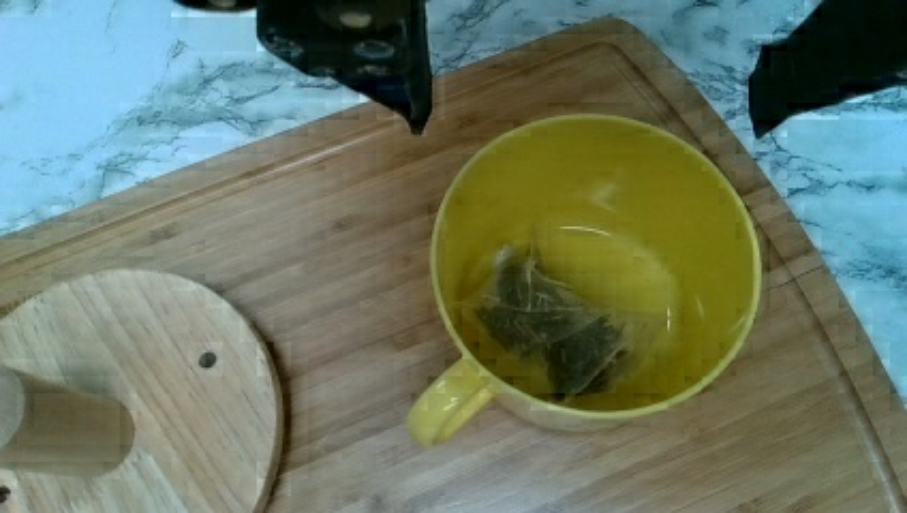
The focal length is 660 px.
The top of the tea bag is 5.0 cm above the countertop.
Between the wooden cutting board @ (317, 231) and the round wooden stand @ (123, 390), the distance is 10.6 cm.
